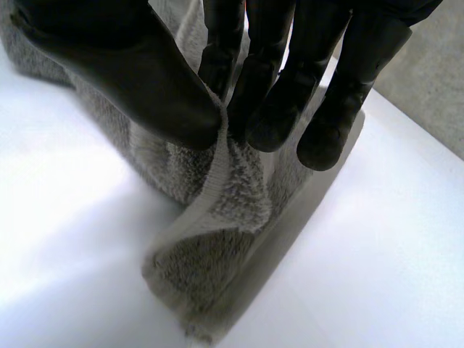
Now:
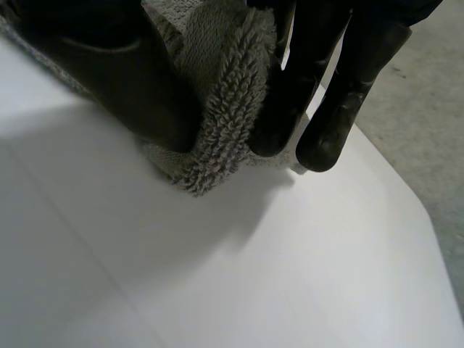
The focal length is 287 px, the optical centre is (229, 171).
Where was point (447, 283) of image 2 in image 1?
out of view
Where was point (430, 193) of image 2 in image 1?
out of view
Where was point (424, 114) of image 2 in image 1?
out of view
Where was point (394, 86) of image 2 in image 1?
out of view
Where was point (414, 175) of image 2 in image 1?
out of view
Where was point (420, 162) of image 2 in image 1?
out of view
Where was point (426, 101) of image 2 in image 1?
out of view
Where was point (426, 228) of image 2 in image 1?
out of view
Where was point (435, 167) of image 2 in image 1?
out of view
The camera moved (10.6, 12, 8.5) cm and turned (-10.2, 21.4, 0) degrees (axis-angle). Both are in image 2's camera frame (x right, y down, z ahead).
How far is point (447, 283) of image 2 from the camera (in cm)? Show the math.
In image 1: out of view, so can't triangulate
Estimated depth ≈ 35.9 cm
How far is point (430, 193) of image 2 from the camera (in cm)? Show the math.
In image 1: out of view, so can't triangulate
Estimated depth ≈ 53.0 cm
